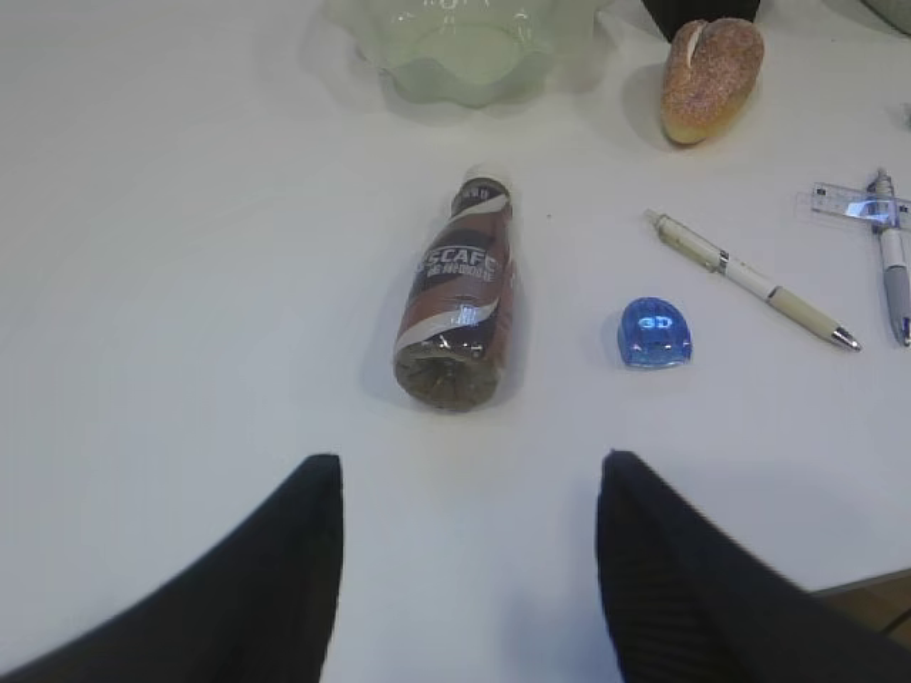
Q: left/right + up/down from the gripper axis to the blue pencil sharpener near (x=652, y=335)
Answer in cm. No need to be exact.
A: To center the blue pencil sharpener near (x=652, y=335) on the tool axis, the gripper moves 10 cm to the right and 7 cm down.
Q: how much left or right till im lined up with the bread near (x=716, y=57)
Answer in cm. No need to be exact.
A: For the bread near (x=716, y=57): 17 cm to the right.
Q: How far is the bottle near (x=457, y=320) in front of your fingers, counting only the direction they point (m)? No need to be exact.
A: It's 0.21 m.
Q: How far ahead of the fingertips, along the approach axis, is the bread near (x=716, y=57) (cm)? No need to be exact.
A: 40 cm.
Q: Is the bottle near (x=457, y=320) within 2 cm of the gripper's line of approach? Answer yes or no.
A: no
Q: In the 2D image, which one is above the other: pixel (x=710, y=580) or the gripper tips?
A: In the 2D image, the gripper tips are above pixel (x=710, y=580).
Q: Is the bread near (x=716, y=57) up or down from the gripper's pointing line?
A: For pointing at the bread near (x=716, y=57), the required vertical shift in the gripper's frame is up.
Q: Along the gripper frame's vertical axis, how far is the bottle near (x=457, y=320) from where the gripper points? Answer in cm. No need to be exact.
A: The TCP, moving up or down in gripper coordinates to center on the bottle near (x=457, y=320), needs to go 5 cm down.
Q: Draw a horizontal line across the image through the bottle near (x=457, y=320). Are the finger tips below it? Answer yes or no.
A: Yes.
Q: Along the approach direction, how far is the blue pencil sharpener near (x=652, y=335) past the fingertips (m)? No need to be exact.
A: 0.25 m from the fingertips.
